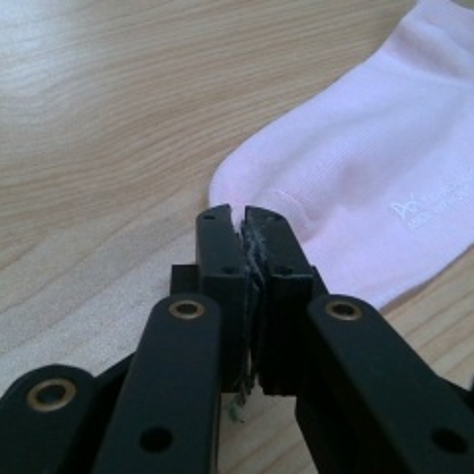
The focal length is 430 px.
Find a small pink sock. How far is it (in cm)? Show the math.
Location: (397, 164)
Edges: (342, 79), (472, 241)
Size in pixels = sqrt((472 - 342)^2 + (241 - 79)^2) = 208 px
True size: about 7.4 cm
Depth = focal length * true size / size in pixels = 430 * 7.4 / 208 = 15.3 cm
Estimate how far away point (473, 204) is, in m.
0.15
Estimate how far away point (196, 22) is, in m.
0.16
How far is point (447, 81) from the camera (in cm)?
17.1
